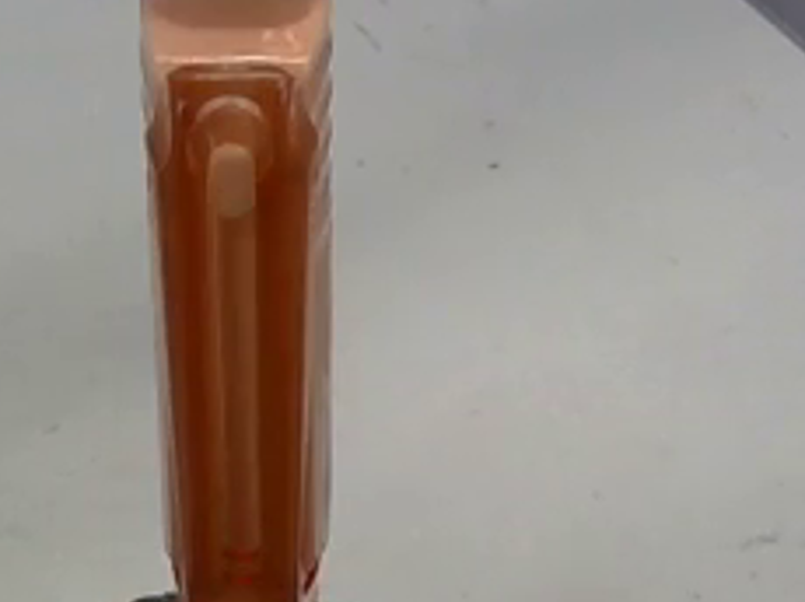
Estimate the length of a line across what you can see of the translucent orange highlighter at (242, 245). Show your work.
Real span ≈ 1.3 cm
Edges: (155, 245), (327, 245)
Span in pixels = 327 - 155 = 172 px
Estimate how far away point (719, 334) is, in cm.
48.4
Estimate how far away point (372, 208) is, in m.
0.462
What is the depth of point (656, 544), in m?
0.426
